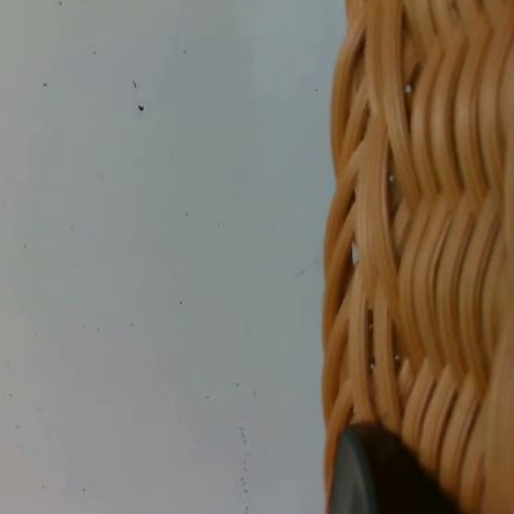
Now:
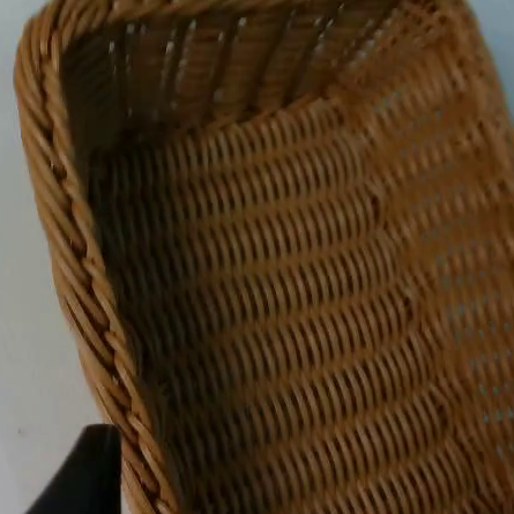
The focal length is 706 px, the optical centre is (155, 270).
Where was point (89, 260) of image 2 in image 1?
moved
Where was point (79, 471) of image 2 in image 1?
on the gripper
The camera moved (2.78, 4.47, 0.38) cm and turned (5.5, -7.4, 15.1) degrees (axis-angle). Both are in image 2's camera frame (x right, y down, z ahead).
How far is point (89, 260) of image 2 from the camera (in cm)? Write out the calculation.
Same point in image 1: it moved, so can't triangulate
Depth ≈ 22.1 cm
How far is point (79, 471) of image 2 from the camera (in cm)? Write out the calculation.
Same point in image 1: it moves with the camera, so can't triangulate
Depth ≈ 9.5 cm
